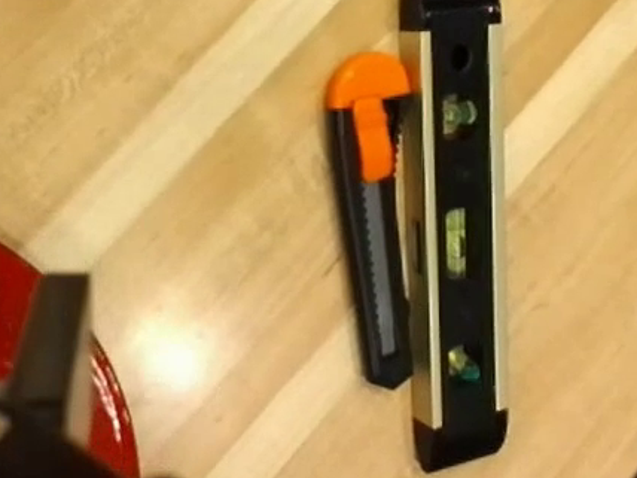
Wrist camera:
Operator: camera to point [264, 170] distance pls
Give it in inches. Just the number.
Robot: 17.8
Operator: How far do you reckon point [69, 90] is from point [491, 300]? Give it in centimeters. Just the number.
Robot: 21.5
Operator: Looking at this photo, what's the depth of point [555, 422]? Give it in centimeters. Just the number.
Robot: 55.8
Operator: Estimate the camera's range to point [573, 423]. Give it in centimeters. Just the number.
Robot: 56.5
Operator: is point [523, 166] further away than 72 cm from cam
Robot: no
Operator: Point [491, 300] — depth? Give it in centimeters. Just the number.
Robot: 50.4
